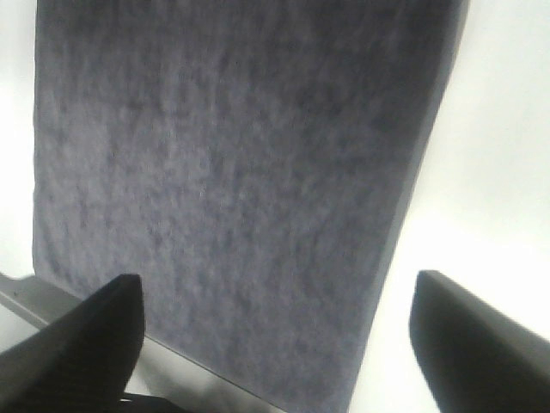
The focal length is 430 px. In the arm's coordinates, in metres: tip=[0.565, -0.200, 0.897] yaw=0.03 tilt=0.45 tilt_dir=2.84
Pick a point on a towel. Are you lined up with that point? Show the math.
Towel: at (224, 171)
Going straight down, the gripper lands at: (374, 195)
Error right in the picture ≈ -0.101 m
Error up in the picture ≈ 0.006 m
Picture right, in the arm's axes = (cos(yaw), sin(yaw)) = (cos(0.03), sin(0.03)) = (1.000, 0.030)
Picture up, in the arm's axes = (-sin(yaw), cos(yaw)) = (-0.030, 1.000)
Move = error right * picture right + error up * picture up = -0.101 * (1.000, 0.030) + 0.006 * (-0.030, 1.000) = (-0.101, 0.003) m
Target = tip + move = (0.565, -0.200) + (-0.101, 0.003) = (0.464, -0.197) m
Length of the move = sqrt((-0.101)^2 + 0.003^2) = 0.101 m
Lined up (within 0.02 m)? 0.101 >= 0.02, so no
